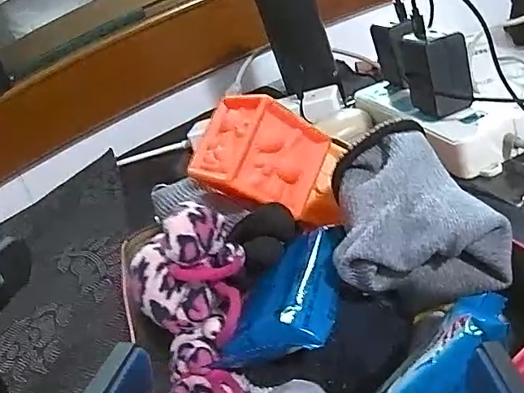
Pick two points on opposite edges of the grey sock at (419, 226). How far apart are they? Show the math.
Actual span ≈ 6.4 cm
Edge pixels: (355, 288), (460, 188)
Span in pixels = √((460 - 355)² + (288 - 188)²) = 145 px
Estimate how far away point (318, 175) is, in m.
0.308
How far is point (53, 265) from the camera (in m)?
0.468
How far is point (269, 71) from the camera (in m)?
0.763
